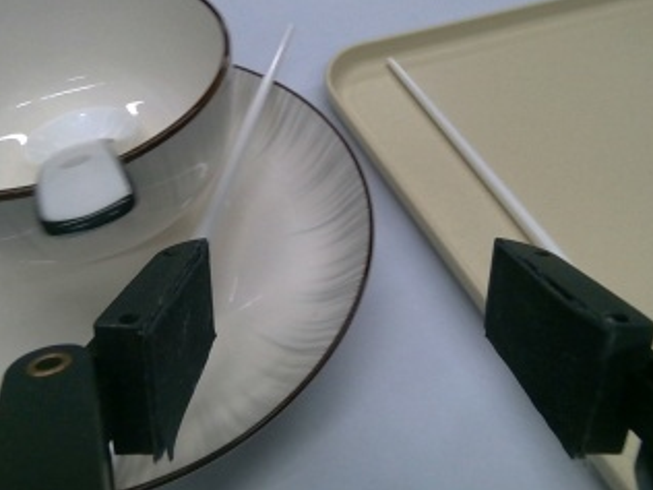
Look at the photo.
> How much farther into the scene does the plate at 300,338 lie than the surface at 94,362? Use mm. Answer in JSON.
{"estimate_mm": 81}
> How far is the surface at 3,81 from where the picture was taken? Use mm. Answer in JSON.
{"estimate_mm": 157}
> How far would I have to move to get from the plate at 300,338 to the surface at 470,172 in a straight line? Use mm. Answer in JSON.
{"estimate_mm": 118}
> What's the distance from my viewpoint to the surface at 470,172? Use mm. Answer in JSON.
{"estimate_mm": 211}
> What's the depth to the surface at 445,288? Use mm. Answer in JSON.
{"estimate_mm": 177}
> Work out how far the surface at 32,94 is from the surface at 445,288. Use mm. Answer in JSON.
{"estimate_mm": 175}
